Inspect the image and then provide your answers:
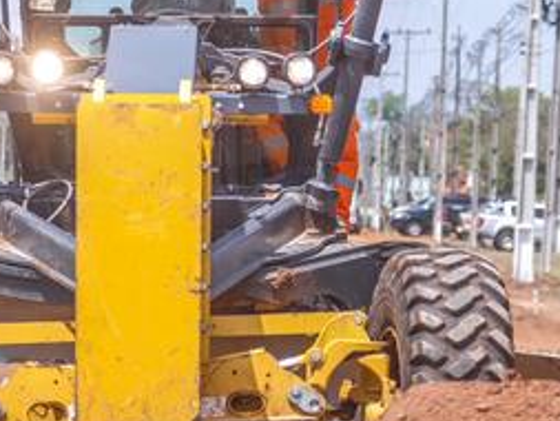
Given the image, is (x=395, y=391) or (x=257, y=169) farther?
(x=257, y=169)

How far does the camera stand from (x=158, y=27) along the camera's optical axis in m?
11.8

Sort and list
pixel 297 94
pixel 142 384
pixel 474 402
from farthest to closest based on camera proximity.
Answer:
pixel 297 94 > pixel 142 384 > pixel 474 402

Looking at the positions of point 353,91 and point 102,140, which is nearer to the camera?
point 102,140

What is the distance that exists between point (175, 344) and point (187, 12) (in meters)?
3.29

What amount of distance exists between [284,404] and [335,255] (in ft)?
4.09

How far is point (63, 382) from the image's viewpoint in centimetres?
1047

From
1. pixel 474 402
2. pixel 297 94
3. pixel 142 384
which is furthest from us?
pixel 297 94

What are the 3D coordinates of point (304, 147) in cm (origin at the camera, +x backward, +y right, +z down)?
(-1298, 13, -33)

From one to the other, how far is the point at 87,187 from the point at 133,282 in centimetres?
44

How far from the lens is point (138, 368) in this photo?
10316mm

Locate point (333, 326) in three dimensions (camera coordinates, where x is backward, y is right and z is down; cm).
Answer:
(-1119, 24, 52)

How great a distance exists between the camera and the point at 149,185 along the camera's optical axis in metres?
10.4

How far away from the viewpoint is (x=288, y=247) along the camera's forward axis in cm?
1181

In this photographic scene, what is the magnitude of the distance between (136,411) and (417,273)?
1.45m

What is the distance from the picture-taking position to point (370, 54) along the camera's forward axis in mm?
12452

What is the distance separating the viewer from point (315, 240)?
11970 mm

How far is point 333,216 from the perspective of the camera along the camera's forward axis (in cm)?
1220

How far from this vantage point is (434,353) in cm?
1063

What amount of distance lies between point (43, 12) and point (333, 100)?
5.90ft

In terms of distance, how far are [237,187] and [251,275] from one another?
1482 millimetres

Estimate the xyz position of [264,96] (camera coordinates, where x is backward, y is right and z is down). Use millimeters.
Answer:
(-12083, -75, -553)
